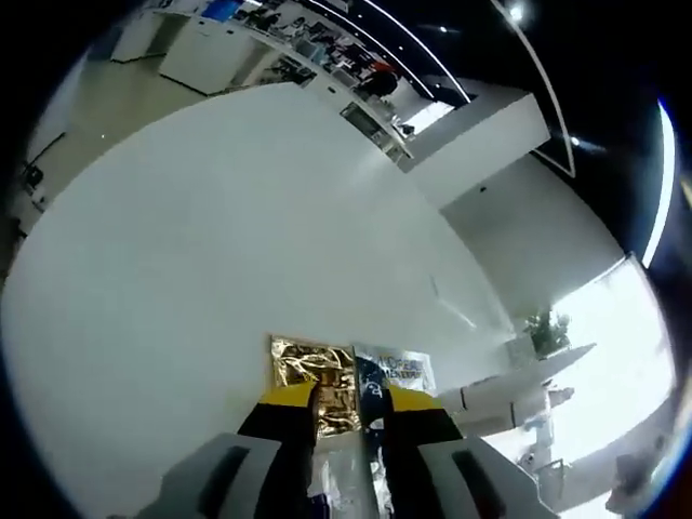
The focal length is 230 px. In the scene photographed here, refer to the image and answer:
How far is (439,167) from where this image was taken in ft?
7.282

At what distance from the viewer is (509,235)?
2358mm

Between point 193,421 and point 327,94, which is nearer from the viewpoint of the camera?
point 193,421

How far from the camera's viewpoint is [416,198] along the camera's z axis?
2.458 ft

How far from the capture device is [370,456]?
0.433ft

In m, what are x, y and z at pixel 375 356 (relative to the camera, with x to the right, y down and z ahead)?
(0.020, 0.067, 0.199)

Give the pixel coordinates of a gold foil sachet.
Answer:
(314, 373)

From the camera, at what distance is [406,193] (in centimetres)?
66.3

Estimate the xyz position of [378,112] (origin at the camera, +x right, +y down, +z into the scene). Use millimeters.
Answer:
(342, -2256, 2437)

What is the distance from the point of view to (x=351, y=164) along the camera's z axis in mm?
440

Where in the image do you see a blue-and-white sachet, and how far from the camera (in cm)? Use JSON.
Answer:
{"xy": [398, 370], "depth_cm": 21.3}

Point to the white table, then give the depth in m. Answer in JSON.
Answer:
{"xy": [216, 249], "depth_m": 0.145}

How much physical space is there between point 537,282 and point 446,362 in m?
2.495

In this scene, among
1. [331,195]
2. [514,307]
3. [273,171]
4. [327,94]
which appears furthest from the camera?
[514,307]

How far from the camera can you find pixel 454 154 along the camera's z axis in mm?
2067

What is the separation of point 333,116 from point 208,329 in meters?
0.733

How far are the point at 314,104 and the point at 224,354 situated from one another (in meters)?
0.713

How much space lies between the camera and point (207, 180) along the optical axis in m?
0.161

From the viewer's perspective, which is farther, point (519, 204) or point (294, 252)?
point (519, 204)

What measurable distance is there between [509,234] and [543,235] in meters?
0.471
